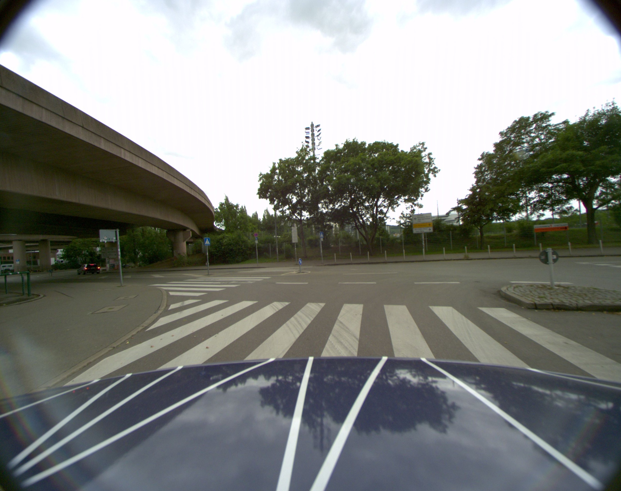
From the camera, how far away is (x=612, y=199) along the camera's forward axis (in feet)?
61.7

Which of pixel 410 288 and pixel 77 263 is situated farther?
pixel 77 263

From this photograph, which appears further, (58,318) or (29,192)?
(29,192)

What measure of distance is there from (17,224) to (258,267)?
23.2m

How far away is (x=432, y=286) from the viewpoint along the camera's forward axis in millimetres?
8337

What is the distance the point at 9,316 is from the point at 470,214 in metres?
29.2

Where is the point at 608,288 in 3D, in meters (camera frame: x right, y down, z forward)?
(9.03, 1.22, 6.63)

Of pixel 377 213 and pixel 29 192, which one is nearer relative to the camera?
pixel 29 192

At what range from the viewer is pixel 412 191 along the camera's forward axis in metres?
22.4

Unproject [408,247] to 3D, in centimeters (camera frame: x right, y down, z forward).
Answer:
(1171, -1, 2649)

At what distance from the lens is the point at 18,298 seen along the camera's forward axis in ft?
32.8

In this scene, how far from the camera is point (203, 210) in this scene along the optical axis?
34.5 metres

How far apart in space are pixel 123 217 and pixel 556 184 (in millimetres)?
42850

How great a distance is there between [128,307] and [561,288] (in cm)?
1384

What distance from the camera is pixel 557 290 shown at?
5897 millimetres

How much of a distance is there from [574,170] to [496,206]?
518 centimetres

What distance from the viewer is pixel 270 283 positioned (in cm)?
1132

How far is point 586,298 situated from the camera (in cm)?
513

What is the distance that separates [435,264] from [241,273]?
14793 mm

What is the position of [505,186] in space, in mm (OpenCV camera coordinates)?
(18009, -5666, 20227)

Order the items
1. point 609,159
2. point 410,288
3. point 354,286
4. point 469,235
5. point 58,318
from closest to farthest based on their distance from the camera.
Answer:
point 58,318
point 410,288
point 354,286
point 609,159
point 469,235

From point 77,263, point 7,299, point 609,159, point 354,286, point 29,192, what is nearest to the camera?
point 354,286

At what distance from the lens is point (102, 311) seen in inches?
253
